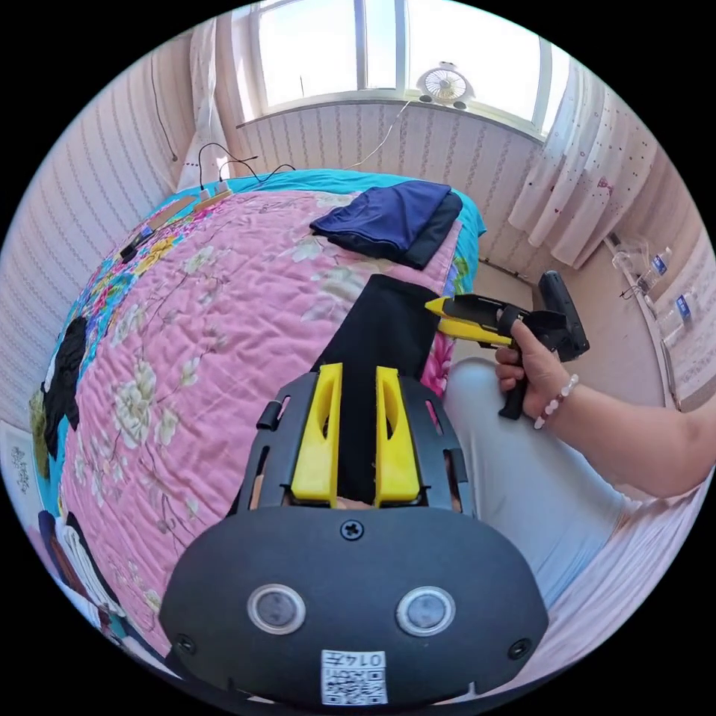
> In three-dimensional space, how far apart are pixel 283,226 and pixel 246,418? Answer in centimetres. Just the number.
57.2
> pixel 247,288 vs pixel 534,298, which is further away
pixel 534,298
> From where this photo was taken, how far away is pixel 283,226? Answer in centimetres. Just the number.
56.6
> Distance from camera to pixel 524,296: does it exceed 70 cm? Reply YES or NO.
YES
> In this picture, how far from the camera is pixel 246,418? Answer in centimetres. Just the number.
30.9
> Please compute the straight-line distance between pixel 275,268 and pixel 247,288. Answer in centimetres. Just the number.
8.3
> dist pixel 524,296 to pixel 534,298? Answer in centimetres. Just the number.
10.6
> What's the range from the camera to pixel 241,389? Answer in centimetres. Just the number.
33.0
